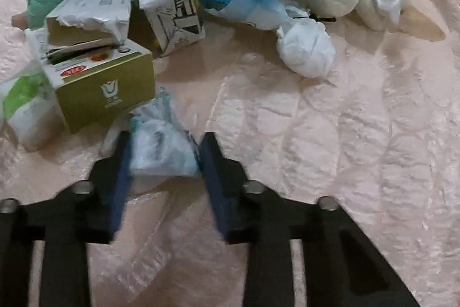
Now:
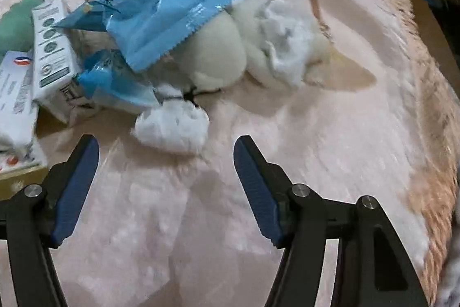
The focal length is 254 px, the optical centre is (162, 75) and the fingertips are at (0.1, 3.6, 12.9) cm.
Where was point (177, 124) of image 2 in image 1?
[316, 40]
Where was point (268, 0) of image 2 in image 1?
out of view
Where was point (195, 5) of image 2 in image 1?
out of view
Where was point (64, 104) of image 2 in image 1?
[170, 23]
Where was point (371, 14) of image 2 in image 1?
out of view
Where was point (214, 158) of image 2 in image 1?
[339, 83]
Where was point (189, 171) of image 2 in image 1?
[316, 95]
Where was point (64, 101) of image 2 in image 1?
[171, 18]
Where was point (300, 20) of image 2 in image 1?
out of view
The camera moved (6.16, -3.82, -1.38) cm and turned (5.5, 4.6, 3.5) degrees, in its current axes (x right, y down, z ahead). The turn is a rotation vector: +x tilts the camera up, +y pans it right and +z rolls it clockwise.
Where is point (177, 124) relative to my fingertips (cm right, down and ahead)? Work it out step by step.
Match in image 1: (316, 40)
Lens distortion: too large to triangulate
Depth by eye ≈ 13.6 cm
Right of the camera = (x - centre x) * depth / focal length = (177 - 162) * 13.6 / 254 = 0.8 cm
Down from the camera = (y - centre y) * depth / focal length = (124 - 75) * 13.6 / 254 = 2.6 cm
From the fingertips = (right, down, depth) - fingertips = (0.8, 2.6, 13.6) - (0.1, 3.6, 12.9) = (0.7, -1.0, 0.7) cm
Between the fingers? maybe
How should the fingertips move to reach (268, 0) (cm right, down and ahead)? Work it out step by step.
Match in image 1: out of view, so can't triangulate
Depth by eye ≈ 16.4 cm
Right of the camera ≈ 7.6 cm
Down from the camera ≈ -5.3 cm
From the fingertips = (right, down, depth) - fingertips = (7.6, -5.3, 16.4) - (0.1, 3.6, 12.9) = (7.5, -8.9, 3.5) cm
Between the fingers? no
